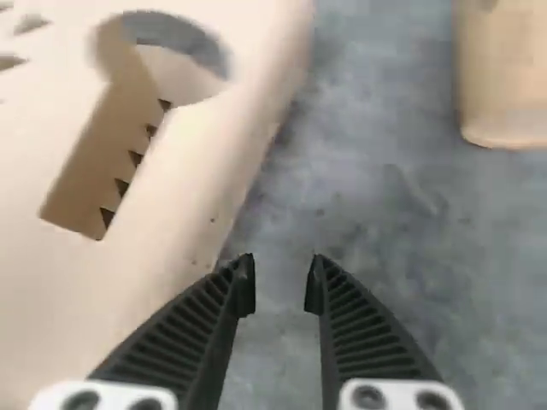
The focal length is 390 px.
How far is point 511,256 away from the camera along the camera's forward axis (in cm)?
17.9

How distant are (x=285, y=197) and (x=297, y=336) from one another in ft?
0.210

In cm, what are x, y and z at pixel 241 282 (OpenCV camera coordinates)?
(-0.8, 2.4, 11.6)

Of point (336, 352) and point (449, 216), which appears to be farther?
point (449, 216)

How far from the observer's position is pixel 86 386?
7.3cm

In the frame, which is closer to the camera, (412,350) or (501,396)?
(412,350)

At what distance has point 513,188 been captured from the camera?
0.187 meters

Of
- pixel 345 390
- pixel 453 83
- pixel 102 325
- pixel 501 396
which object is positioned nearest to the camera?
pixel 345 390

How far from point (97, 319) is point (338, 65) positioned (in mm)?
163

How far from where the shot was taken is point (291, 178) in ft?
0.626

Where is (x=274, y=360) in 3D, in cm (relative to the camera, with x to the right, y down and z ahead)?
(0.2, 7.0, 17.1)

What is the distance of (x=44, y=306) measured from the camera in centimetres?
11.6

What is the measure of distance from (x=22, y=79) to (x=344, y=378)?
13.9 centimetres

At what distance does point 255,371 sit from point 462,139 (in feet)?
0.482

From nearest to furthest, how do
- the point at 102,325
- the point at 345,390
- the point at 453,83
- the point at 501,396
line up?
1. the point at 345,390
2. the point at 102,325
3. the point at 501,396
4. the point at 453,83

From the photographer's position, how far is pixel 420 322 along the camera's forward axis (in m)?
0.173

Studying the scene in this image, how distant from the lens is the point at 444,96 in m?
0.198

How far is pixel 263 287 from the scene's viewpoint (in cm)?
17.9

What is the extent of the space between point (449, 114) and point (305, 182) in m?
0.080

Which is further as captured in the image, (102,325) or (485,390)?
(485,390)

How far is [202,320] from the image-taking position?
0.320ft

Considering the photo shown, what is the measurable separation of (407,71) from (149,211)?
0.153 metres

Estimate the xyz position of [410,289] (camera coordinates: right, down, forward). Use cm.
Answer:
(6.4, 4.0, 17.6)
